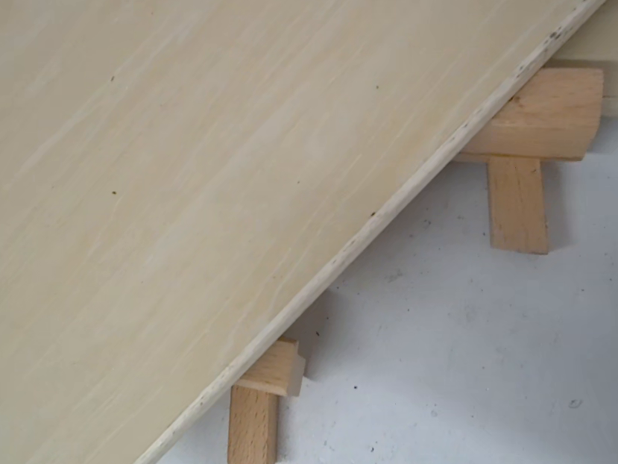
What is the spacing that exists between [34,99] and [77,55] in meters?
0.026

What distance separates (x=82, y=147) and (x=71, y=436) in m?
0.101

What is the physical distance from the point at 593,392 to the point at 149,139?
0.587 ft

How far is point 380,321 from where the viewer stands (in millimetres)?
222

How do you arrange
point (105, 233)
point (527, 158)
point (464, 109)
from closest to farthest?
point (464, 109), point (105, 233), point (527, 158)

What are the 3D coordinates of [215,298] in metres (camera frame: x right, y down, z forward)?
(-0.031, 0.020, 0.157)

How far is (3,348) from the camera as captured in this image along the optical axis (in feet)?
0.566

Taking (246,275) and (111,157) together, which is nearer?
(246,275)

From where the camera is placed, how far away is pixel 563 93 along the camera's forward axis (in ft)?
0.571

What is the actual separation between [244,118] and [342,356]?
107mm

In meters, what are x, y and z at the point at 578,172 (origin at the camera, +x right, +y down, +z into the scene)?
(0.103, -0.021, 0.213)

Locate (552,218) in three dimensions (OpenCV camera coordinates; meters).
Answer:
(0.093, -0.004, 0.211)

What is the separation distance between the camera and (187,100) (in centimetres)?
18.2

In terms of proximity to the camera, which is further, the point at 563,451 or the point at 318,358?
the point at 318,358

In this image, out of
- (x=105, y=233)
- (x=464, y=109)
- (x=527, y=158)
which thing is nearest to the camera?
(x=464, y=109)

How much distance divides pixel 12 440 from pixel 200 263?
3.56 inches

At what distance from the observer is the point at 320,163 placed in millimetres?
161

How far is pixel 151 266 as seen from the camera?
0.544ft

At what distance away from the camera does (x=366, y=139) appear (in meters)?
0.159

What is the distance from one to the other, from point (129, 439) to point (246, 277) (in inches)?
2.37

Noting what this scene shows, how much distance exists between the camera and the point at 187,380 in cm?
15.1

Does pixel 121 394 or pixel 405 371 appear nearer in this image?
pixel 121 394

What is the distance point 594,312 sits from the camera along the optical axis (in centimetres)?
19.7
